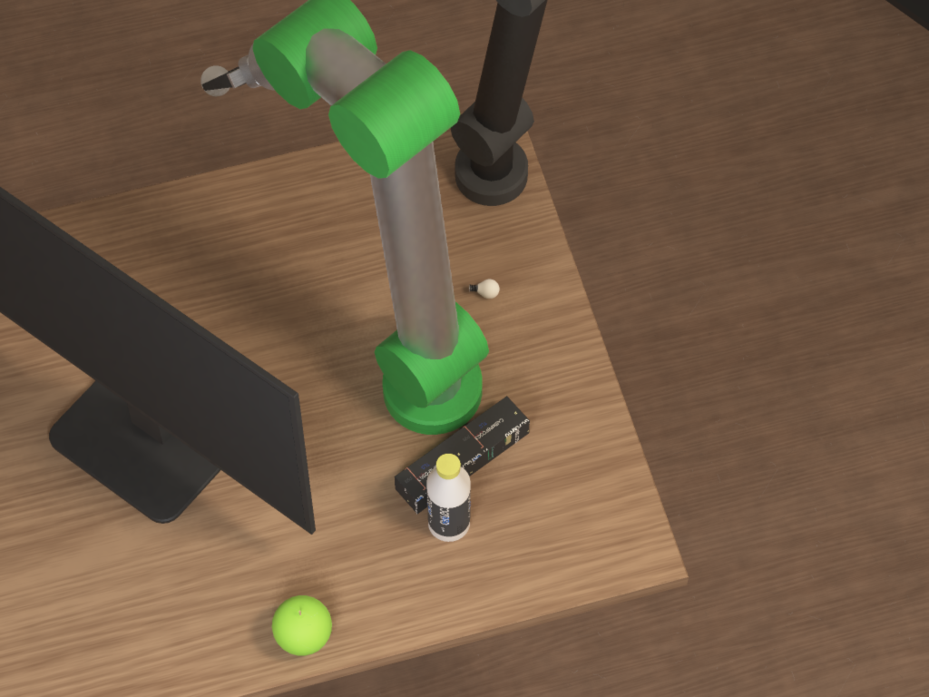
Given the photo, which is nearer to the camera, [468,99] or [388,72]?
[388,72]

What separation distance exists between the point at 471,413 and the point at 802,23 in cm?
155.4

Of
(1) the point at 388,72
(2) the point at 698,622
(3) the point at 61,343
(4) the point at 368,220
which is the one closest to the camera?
(1) the point at 388,72

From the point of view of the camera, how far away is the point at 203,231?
3387 millimetres

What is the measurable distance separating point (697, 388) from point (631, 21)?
78.0cm

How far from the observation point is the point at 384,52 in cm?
444.0

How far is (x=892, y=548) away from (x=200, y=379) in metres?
1.495

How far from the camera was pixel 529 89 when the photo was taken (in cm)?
439.9

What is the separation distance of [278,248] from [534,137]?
42.30 inches

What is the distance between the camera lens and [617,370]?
411.2 centimetres

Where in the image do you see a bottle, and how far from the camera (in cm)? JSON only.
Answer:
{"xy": [448, 499], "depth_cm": 304.7}

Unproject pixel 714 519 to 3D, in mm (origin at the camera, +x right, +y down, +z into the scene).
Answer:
(412, 282, 3974)

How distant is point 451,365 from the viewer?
3.125 m

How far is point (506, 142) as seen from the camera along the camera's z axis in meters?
3.294

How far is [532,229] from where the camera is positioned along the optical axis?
339.0 cm

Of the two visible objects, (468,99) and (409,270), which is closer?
(409,270)

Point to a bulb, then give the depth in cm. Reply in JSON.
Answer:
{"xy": [486, 289], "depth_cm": 331.3}

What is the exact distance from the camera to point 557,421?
10.629ft

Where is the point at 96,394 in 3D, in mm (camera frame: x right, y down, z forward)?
(-496, 62, 3249)
